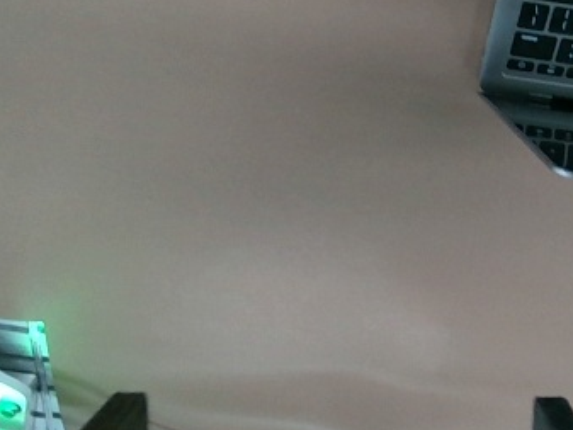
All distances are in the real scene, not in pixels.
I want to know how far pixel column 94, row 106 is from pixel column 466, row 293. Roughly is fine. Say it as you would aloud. Thirty centimetres
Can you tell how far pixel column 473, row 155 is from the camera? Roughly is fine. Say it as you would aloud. Forty-three centimetres
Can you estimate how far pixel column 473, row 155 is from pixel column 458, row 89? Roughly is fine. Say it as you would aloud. Five centimetres
